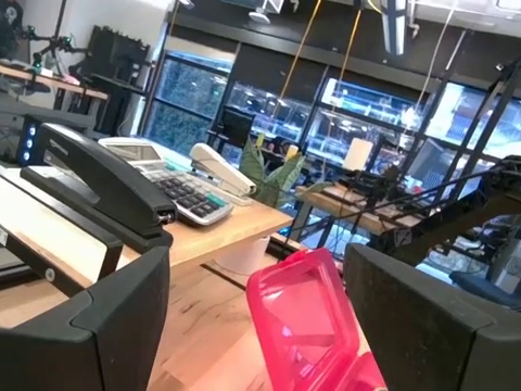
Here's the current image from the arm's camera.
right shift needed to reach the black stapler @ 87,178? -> no
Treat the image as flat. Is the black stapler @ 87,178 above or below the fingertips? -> above
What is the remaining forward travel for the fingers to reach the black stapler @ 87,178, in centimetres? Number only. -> 18.6
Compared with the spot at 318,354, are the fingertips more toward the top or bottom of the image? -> top
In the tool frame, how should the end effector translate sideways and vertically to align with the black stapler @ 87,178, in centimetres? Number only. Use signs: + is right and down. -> [-12.7, 2.9]
